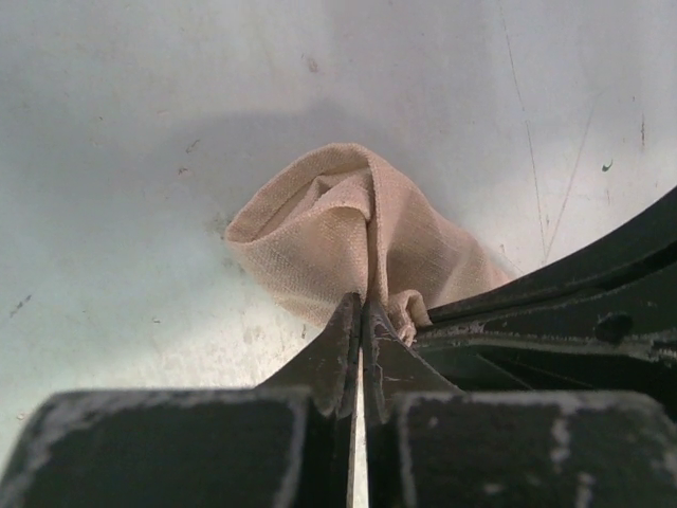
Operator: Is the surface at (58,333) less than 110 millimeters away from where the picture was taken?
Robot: No
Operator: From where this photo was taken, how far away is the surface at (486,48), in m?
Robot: 0.215 meters
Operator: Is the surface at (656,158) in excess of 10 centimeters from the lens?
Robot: Yes
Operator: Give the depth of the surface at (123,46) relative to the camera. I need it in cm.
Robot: 14.5 centimeters
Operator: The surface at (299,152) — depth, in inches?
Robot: 6.9 inches
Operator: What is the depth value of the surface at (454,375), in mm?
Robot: 151 millimeters
